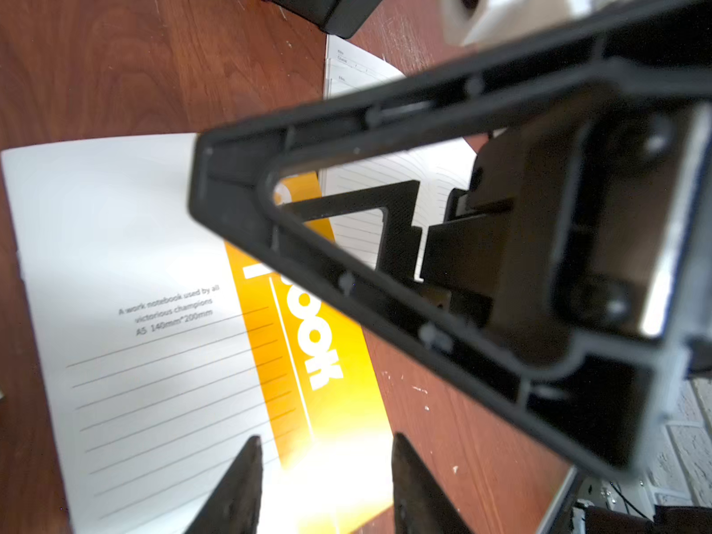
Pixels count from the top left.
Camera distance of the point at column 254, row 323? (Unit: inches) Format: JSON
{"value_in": 6.9}
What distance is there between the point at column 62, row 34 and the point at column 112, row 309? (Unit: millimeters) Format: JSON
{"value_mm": 142}
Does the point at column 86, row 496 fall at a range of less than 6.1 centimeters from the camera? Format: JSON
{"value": false}
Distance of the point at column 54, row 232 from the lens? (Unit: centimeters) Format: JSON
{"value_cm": 12.6}
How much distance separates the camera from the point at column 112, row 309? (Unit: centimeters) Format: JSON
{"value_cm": 13.3}
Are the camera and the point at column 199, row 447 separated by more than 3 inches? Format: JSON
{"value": true}
